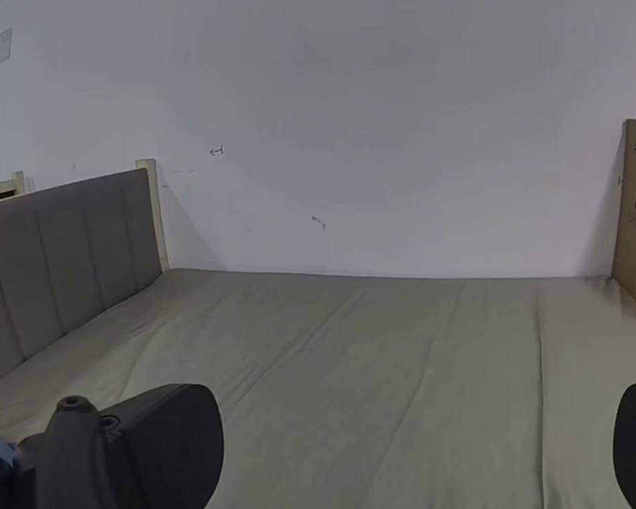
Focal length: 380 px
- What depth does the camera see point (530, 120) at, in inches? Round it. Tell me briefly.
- From the viewpoint of this photo, point (530, 120) is 36in away.
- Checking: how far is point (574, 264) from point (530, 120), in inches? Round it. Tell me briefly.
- The Euclidean distance from point (574, 264) to point (530, 120) measures 18in.
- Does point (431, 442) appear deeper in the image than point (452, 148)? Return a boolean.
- False
